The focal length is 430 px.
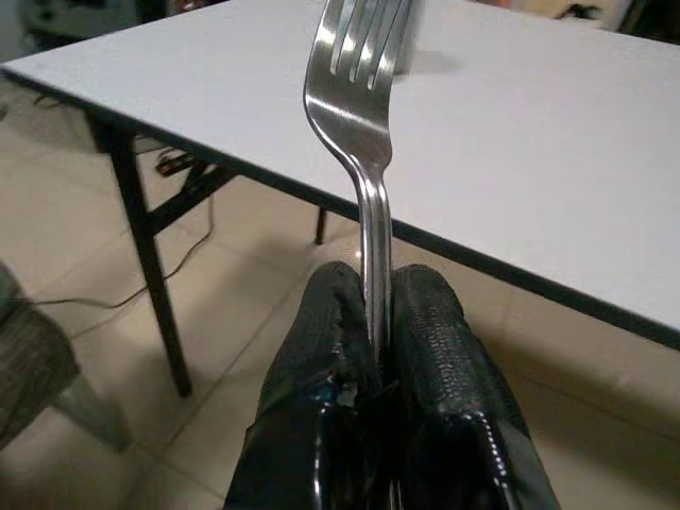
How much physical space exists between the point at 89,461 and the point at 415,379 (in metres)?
0.967

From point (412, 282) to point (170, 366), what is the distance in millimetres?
854

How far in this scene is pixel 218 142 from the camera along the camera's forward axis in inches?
13.18

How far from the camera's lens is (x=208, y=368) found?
900mm

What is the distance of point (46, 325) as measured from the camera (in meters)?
0.576

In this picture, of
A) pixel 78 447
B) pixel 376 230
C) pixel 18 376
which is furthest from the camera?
pixel 78 447

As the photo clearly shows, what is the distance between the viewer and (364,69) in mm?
123

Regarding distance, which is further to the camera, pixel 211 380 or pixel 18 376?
pixel 211 380

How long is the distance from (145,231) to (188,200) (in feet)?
0.315

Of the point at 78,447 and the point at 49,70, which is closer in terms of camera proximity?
the point at 49,70

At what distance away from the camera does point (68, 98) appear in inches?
15.22

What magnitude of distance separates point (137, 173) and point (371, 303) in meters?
0.574

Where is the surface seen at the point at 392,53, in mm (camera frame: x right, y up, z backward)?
(15, 58, -128)

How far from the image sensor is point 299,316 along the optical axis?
0.249ft

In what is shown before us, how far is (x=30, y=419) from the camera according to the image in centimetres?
57.5

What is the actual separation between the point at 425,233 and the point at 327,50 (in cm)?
16.7

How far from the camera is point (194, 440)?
82.4cm

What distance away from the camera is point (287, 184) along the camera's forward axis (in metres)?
0.307

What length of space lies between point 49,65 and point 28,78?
29 millimetres

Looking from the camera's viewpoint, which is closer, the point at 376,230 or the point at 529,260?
the point at 376,230

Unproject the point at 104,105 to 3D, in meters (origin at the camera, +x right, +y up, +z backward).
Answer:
(-0.205, 0.124, -0.370)

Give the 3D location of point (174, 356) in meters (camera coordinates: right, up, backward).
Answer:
(-0.320, -0.205, -0.821)

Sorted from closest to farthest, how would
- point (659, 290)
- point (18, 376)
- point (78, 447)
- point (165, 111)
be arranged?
1. point (659, 290)
2. point (165, 111)
3. point (18, 376)
4. point (78, 447)
